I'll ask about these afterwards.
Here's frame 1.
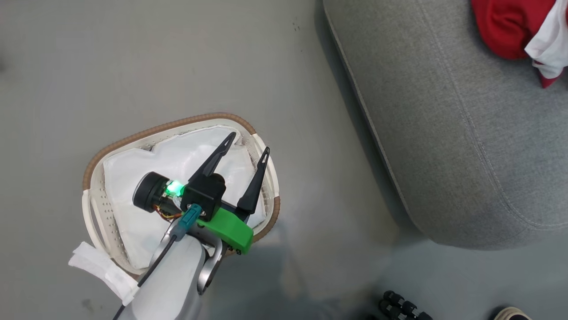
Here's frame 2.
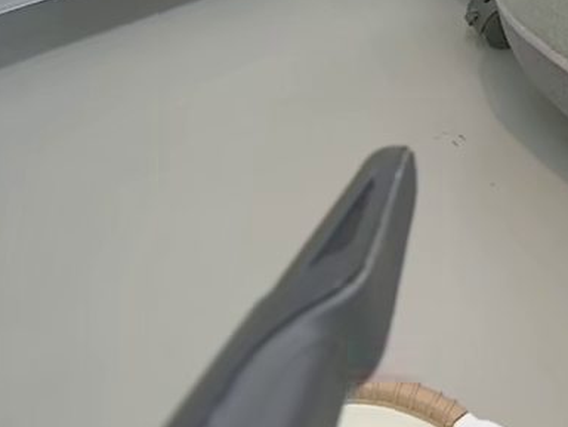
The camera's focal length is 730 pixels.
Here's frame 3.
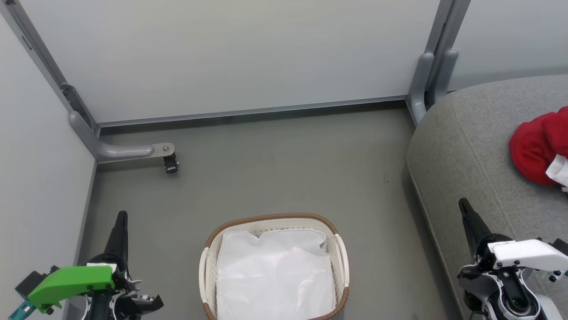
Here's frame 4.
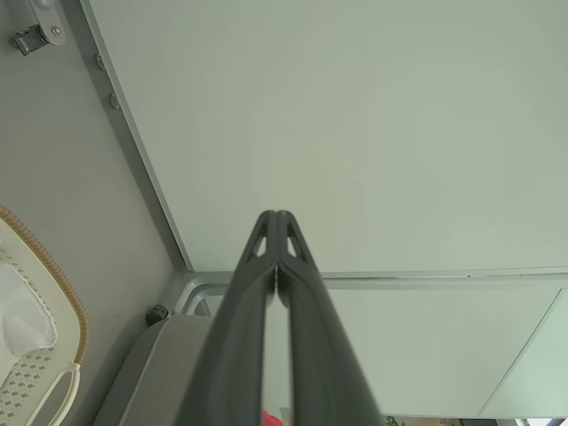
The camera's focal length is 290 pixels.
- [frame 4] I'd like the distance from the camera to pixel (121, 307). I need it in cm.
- 71 centimeters
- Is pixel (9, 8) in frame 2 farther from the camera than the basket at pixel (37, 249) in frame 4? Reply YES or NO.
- YES
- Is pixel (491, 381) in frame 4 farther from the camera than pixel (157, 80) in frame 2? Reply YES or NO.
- YES
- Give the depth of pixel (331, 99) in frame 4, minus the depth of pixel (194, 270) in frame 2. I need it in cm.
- 8 centimeters
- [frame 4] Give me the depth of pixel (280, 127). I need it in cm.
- 64 centimeters
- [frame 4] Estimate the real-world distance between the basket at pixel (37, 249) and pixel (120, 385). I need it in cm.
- 42 centimeters
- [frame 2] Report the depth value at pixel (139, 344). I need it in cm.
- 49 centimeters
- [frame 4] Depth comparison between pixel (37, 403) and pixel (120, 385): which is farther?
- pixel (120, 385)
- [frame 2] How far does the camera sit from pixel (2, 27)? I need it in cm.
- 68 centimeters
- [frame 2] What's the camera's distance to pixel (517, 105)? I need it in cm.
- 58 centimeters
